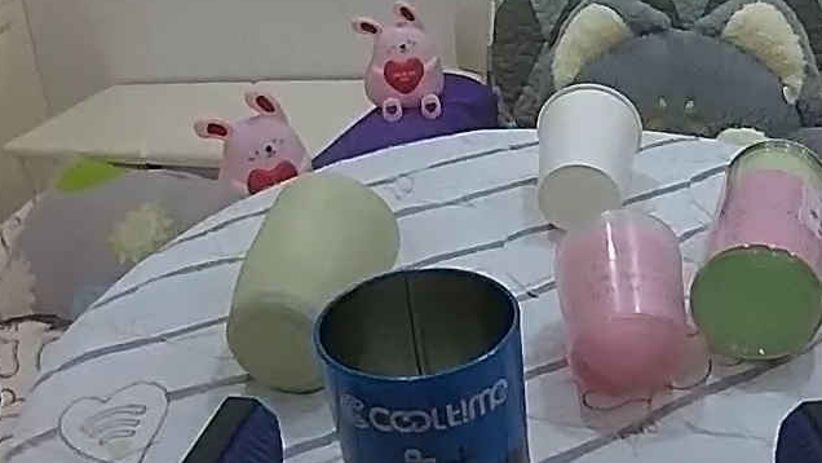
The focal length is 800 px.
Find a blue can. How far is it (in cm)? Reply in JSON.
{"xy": [440, 440], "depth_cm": 22.6}
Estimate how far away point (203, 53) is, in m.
1.698
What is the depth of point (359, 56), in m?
1.586
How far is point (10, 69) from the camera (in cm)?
180.4
